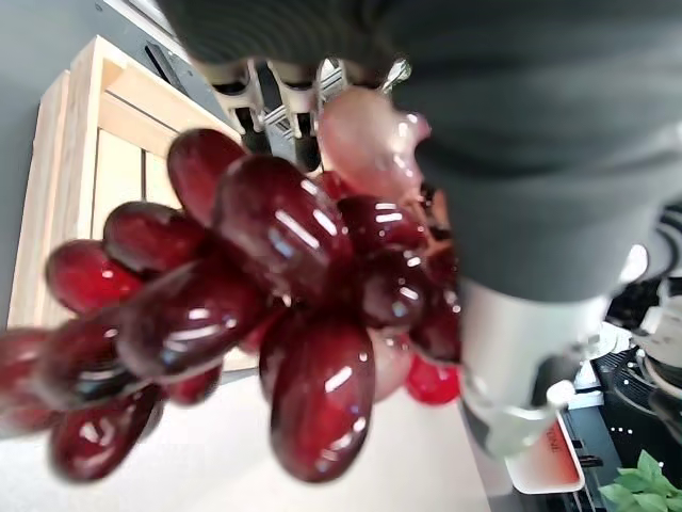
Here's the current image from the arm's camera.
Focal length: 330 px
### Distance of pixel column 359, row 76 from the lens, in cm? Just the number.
11.3

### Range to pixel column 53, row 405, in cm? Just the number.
8.5

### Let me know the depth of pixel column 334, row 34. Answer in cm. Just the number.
6.5

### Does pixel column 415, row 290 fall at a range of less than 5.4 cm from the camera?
No.

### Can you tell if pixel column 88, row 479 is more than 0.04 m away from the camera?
Yes.

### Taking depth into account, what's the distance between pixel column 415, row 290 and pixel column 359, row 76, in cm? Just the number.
7.7

